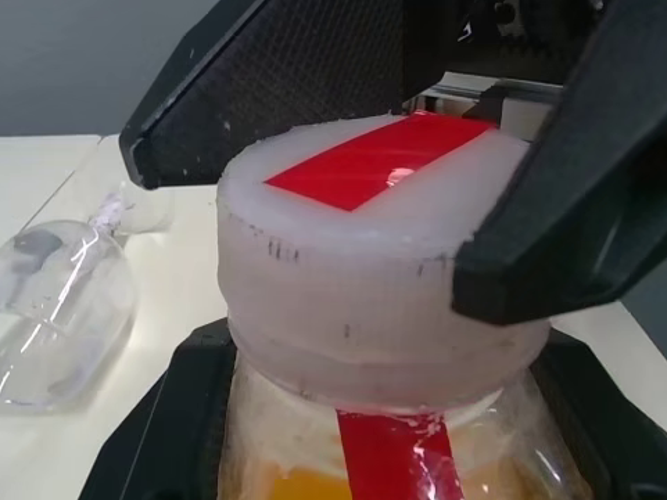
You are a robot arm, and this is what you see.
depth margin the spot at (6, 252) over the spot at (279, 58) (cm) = 17.6
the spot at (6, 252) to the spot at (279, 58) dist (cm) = 23.0
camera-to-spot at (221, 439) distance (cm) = 6.3
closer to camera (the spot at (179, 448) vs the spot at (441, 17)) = spot at (179, 448)
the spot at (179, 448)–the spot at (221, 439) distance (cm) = 0.5
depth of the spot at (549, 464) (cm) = 6.3
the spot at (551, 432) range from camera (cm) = 6.5
